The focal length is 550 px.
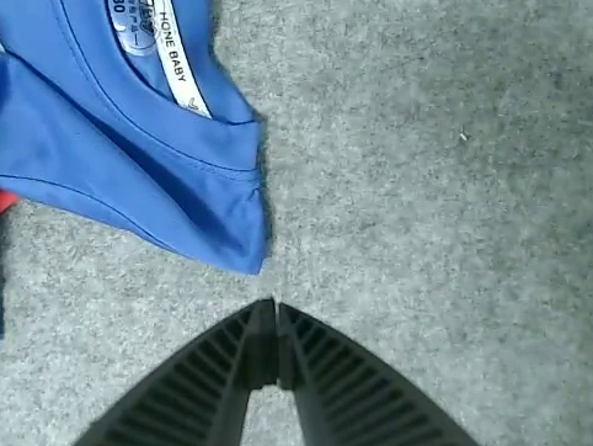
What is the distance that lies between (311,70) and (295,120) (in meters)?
0.02

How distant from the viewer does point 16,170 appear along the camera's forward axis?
239 mm

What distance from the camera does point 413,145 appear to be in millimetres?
237

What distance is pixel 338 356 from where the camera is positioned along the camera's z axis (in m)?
0.11

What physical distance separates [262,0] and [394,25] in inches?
2.22

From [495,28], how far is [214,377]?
19.2 centimetres

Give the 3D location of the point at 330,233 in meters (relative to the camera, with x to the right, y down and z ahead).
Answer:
(0.015, 0.005, 0.245)

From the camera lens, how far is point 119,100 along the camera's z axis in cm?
22.9

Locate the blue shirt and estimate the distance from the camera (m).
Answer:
(103, 122), 0.237 m

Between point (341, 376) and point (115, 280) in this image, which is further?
point (115, 280)

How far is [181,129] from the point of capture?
0.23 meters

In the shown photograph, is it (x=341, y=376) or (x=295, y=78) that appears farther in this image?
(x=295, y=78)

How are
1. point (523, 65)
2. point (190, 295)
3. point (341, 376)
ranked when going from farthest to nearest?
point (190, 295), point (523, 65), point (341, 376)

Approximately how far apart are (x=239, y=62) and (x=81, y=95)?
0.218 feet

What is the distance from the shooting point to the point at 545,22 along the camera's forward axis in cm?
22.7

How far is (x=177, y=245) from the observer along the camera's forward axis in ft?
0.77

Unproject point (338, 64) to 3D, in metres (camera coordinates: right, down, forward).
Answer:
(0.018, -0.067, 0.235)

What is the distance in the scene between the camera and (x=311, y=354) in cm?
11.2
